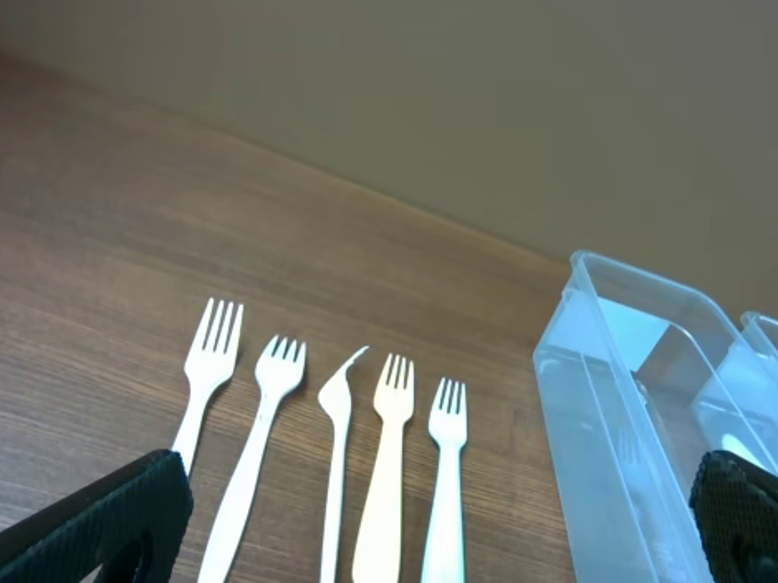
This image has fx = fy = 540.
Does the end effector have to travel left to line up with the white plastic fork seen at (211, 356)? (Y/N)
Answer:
Y
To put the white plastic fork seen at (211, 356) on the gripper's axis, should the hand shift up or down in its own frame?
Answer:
down
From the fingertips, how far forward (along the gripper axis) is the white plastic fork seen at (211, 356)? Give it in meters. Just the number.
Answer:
0.200
